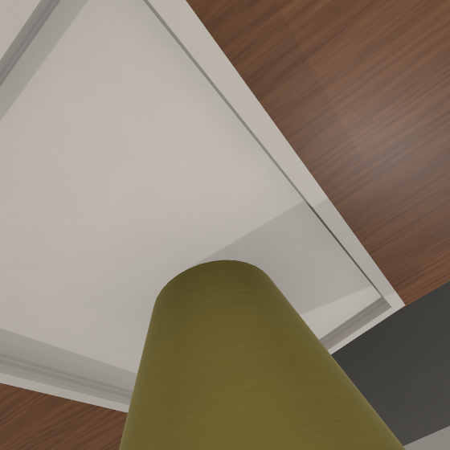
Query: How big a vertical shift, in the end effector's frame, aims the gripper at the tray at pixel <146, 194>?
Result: Go 6.6 centimeters up.
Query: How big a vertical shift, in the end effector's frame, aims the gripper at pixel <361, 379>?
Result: Go 10.8 centimeters down.
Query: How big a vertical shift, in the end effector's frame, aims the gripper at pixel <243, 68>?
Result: Go 10.4 centimeters up.
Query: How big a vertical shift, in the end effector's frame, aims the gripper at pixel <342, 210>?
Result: Go 5.3 centimeters up.
